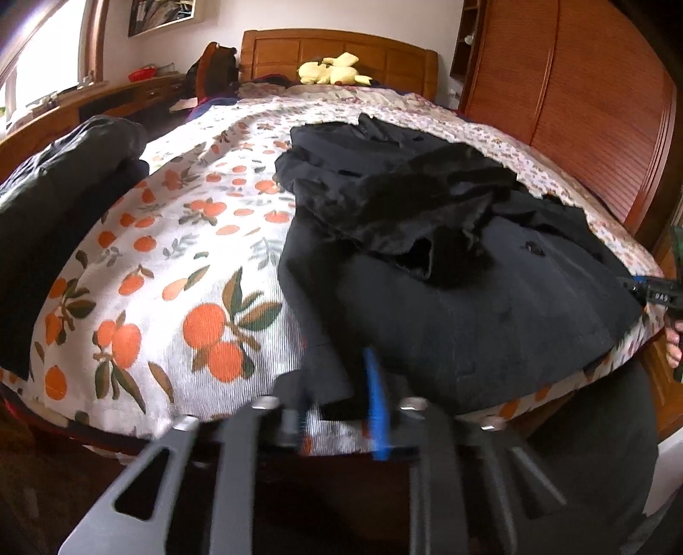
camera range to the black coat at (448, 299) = 15.6 centimetres
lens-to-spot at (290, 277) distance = 13.3 centimetres
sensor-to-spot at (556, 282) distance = 17.9 centimetres
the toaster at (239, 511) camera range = can't see any toaster
